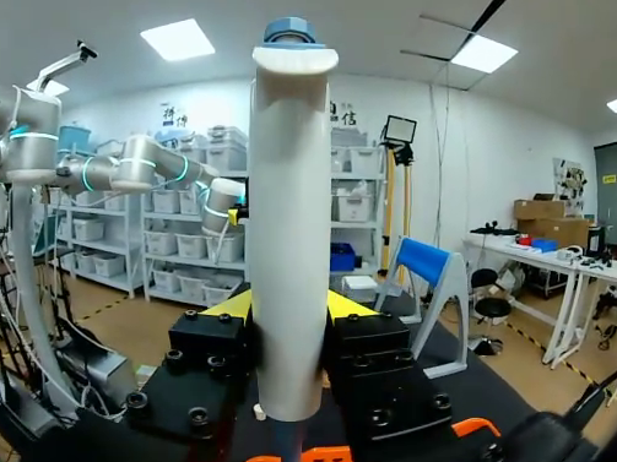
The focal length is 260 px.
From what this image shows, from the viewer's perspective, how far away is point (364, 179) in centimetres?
216.8

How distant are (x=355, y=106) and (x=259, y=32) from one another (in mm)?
1335

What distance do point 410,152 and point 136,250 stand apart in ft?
10.244

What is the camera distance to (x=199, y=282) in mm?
2264

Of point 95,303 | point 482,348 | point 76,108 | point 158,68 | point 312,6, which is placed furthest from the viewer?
point 76,108

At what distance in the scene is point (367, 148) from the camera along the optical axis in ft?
7.048

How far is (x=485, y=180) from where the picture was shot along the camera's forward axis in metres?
2.697

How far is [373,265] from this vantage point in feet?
7.889

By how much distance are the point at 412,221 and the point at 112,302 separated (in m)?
3.395

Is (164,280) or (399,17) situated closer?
(399,17)

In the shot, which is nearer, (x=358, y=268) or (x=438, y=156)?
(x=358, y=268)

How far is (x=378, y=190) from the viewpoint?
8.216ft

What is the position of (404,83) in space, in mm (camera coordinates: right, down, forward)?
(1188, -1717, 2589)

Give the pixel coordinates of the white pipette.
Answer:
(292, 217)

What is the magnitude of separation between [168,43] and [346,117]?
2.047 m

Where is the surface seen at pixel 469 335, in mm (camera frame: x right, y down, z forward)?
(1410, 958, 1826)

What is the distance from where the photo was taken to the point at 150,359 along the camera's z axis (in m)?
1.397

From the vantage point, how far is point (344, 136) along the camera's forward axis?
2.649 metres
